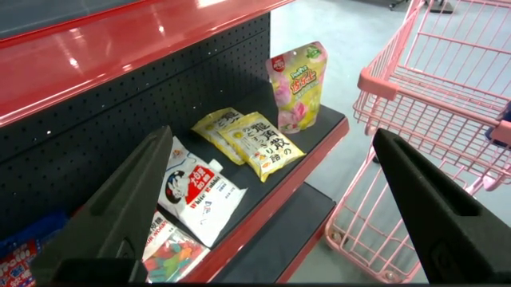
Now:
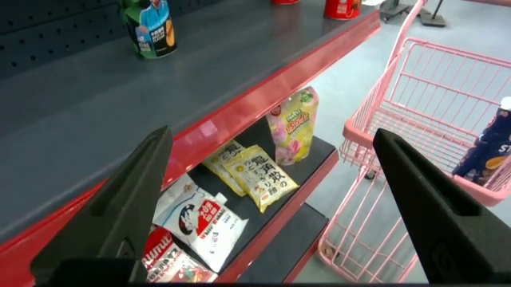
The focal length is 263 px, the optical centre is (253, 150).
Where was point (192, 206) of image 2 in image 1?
[181, 173]
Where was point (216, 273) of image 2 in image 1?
[208, 247]
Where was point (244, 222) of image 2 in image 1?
[242, 191]
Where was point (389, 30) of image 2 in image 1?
[394, 17]
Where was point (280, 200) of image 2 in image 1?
[284, 169]
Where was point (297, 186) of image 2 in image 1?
[303, 154]
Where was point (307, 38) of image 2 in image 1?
out of view
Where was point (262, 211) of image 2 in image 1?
[263, 180]
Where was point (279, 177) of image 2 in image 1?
[282, 144]
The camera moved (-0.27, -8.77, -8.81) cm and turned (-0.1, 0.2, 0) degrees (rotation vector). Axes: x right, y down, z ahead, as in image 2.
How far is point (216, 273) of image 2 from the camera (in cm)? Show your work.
In image 1: (208, 247)
Lens distortion: small
With the camera's turn undone = (208, 247) rotated by (0.1, -0.2, 0) degrees = (207, 247)
Disparity in y = 247 - 273 = -26 px
Pixels from centre = 247 - 150 = 97 px
Depth = (focal length * move down - pixels from centre * move ahead) / disparity = (263 * (-8.77) - 97 * (-8.81)) / (-26) = (-2306.51 - (-854.57)) / (-26) = -1451.94 / (-26) = 55.8 cm
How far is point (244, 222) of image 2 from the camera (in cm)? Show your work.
In image 1: (242, 191)
Lens distortion: small
With the camera's turn undone = (242, 191) rotated by (0.1, -0.2, 0) degrees = (241, 191)
Disparity in y = 191 - 222 = -31 px
Pixels from centre = 191 - 150 = 41 px
Depth = (focal length * move down - pixels from centre * move ahead) / disparity = (263 * (-8.77) - 41 * (-8.81)) / (-31) = (-2306.51 - (-361.21)) / (-31) = -1945.3 / (-31) = 62.8 cm
